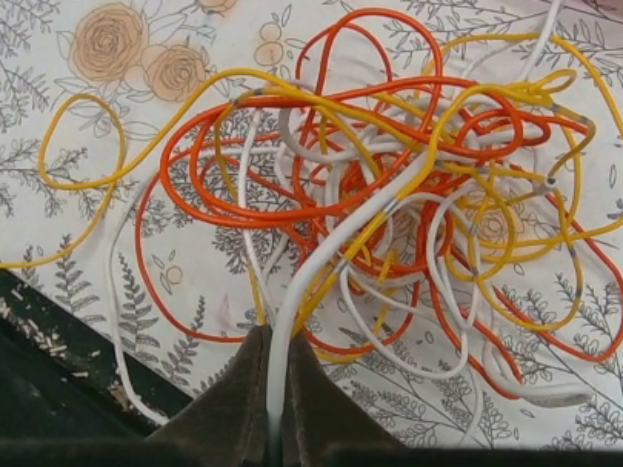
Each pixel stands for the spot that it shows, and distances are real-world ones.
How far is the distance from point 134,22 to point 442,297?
0.188 metres

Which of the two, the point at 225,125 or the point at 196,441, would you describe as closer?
the point at 196,441

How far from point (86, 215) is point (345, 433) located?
21.4cm

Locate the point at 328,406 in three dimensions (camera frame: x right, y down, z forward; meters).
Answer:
(0.003, 0.027, 0.093)

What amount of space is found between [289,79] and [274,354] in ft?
0.524

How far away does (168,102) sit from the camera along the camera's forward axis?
0.874 feet

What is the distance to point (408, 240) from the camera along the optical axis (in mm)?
227

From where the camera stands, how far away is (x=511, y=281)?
220mm

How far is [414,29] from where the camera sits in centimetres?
24.8

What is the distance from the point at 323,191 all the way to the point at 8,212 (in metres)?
0.151

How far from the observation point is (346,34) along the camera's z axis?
0.833 feet

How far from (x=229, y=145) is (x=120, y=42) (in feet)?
0.257

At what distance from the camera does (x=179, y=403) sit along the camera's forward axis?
0.243 meters

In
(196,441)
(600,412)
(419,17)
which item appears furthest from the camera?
(419,17)

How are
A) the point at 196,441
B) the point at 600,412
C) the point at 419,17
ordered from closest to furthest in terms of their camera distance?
the point at 196,441 → the point at 600,412 → the point at 419,17

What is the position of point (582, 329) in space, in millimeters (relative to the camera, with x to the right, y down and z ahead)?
(94, 34, 212)

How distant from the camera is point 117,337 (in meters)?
0.249

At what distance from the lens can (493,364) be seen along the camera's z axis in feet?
0.708

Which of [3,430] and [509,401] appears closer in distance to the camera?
[509,401]

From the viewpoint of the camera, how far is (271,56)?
0.852 feet

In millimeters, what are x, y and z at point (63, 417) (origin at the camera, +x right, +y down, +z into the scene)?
(-108, 80, 254)

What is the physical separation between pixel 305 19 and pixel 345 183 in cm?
8.5

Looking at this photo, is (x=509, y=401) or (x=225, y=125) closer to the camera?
(x=509, y=401)
